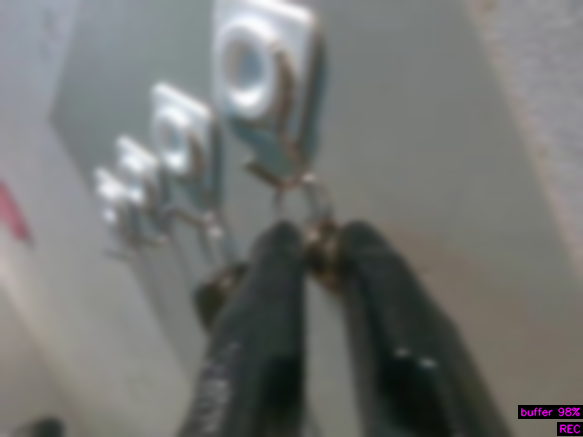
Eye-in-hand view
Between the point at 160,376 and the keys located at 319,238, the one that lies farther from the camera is the point at 160,376.
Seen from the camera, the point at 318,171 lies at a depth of 4 in.
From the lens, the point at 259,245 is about 4 in away.
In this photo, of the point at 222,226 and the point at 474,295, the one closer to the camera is the point at 474,295.
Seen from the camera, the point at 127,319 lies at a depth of 15 in.
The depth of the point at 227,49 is 4 in.
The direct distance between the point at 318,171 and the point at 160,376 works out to 13 in.
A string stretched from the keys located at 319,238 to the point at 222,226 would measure 3 in.
